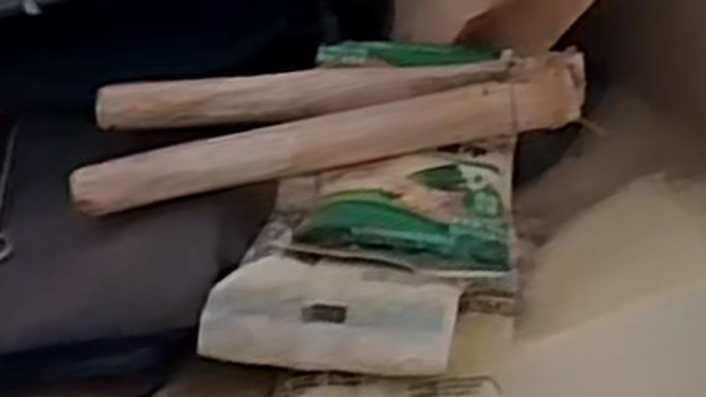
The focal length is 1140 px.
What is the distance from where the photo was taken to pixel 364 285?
33.0 centimetres

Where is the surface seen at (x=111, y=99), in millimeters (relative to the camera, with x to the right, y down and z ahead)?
(-83, -34, 401)

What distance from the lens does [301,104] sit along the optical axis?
0.385 metres

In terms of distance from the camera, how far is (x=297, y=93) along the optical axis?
15.21 inches

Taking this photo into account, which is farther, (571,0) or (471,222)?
(571,0)

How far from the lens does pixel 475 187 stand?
357mm

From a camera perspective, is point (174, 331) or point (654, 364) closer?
point (174, 331)

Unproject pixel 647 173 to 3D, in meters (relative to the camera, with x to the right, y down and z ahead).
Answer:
(0.110, -0.009, 0.419)

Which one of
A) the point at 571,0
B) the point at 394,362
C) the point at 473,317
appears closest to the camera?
the point at 394,362

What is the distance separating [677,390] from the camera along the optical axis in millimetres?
387

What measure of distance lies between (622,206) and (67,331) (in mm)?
196

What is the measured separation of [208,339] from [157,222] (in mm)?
51

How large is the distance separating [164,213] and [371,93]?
3.04 inches

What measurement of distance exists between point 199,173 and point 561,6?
0.470ft

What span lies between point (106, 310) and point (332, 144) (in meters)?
0.084

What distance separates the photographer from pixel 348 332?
324 mm

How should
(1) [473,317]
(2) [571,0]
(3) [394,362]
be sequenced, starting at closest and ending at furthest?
(3) [394,362] < (1) [473,317] < (2) [571,0]

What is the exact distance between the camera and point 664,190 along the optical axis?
1.350 feet

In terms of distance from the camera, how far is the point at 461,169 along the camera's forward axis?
363 millimetres

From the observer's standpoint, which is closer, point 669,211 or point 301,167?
point 301,167

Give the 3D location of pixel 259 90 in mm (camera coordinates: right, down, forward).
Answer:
(-32, -37, 391)

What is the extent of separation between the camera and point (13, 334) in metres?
0.341
